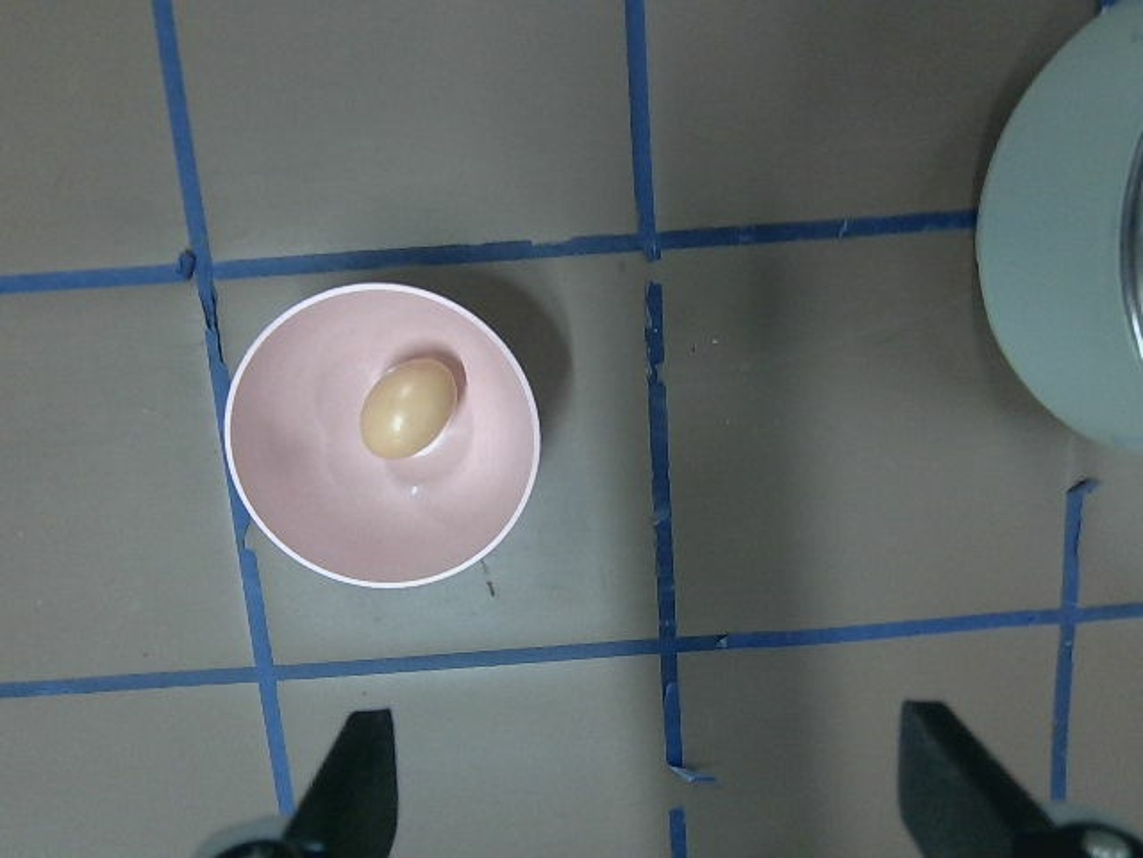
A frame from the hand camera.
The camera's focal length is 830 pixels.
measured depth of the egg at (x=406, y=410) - 43cm.
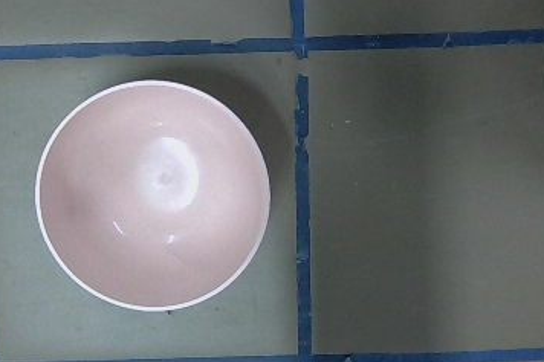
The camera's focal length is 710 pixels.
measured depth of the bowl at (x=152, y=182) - 51cm.
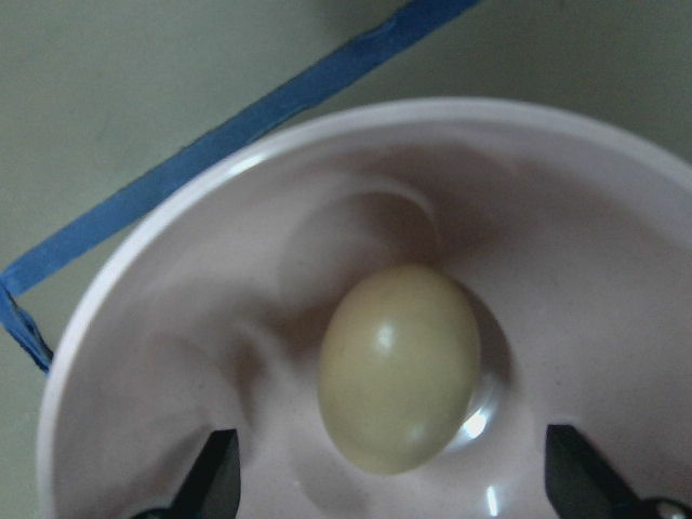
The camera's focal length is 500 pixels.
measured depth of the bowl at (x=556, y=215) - 14cm.
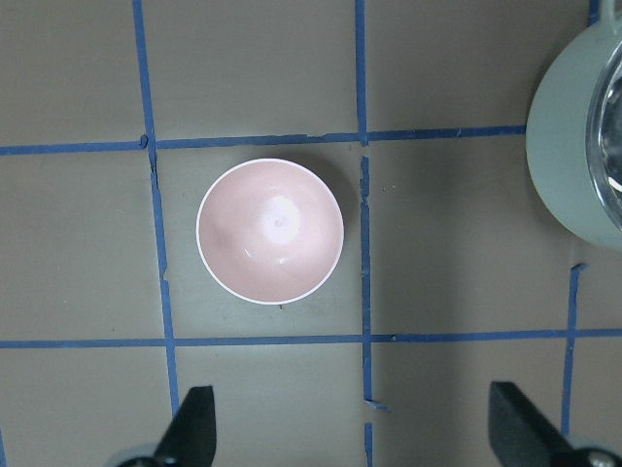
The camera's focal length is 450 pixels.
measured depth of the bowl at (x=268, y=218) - 51cm.
